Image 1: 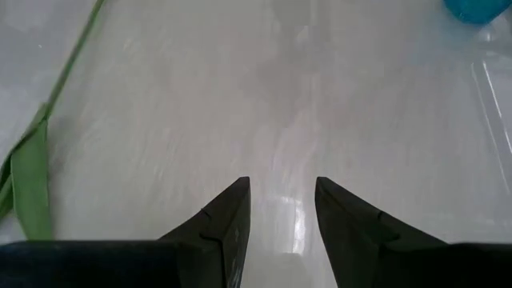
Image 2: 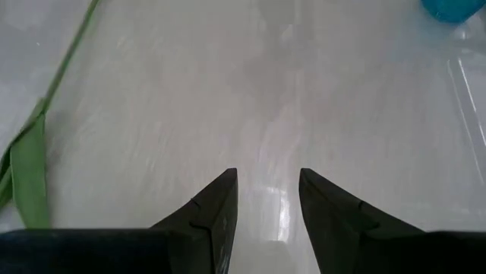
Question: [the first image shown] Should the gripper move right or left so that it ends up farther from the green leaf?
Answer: Right.

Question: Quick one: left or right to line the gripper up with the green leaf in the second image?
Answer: Left.

